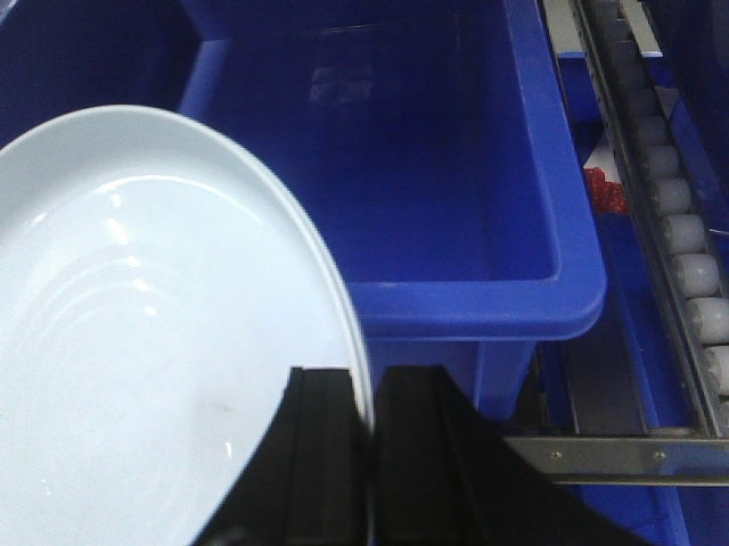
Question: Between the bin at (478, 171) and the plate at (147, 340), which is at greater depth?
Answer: the bin

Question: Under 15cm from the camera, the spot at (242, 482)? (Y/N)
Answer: Y

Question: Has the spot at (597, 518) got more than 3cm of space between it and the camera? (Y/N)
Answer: Y

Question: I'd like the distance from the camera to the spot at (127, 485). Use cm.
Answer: ~15.2cm

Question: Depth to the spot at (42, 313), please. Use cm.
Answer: ~17.1cm

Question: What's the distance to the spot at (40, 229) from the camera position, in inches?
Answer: ~6.9in

